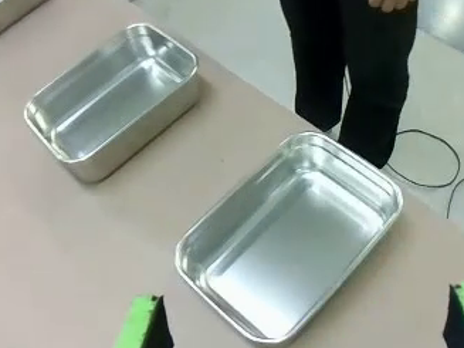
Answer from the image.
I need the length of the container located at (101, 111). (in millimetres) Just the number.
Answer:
192
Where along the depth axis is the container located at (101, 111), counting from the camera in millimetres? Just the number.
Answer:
578
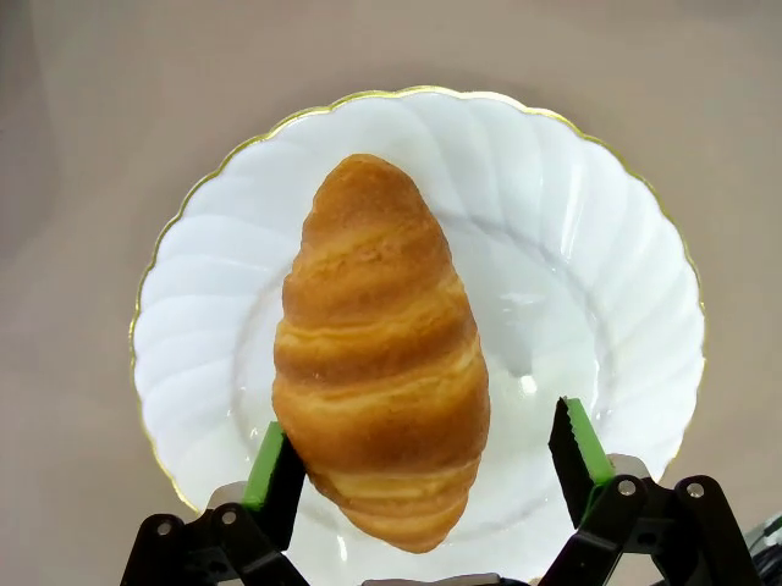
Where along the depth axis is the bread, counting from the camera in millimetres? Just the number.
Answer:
110
